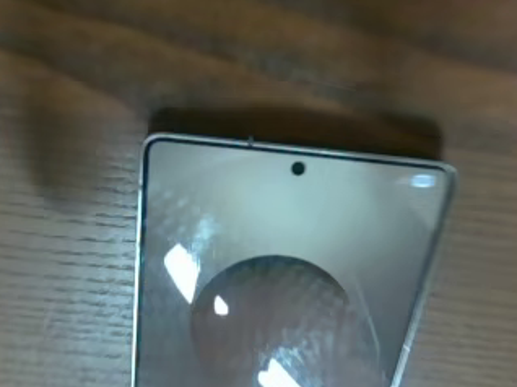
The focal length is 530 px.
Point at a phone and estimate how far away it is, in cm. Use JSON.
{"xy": [288, 230], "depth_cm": 13.8}
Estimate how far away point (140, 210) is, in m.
0.139
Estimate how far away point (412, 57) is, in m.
0.128
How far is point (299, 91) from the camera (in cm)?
13.3
